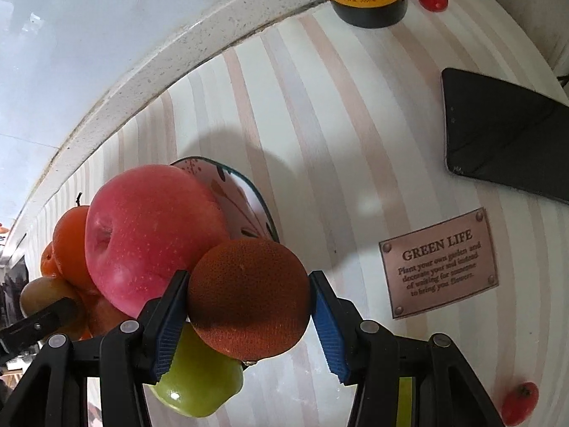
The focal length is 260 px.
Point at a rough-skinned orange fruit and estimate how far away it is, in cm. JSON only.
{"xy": [250, 298], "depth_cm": 9.0}
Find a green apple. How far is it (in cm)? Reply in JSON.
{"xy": [200, 382], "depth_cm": 10.5}
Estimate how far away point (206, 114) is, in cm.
21.4
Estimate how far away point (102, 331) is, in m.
0.156
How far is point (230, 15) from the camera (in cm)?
18.0
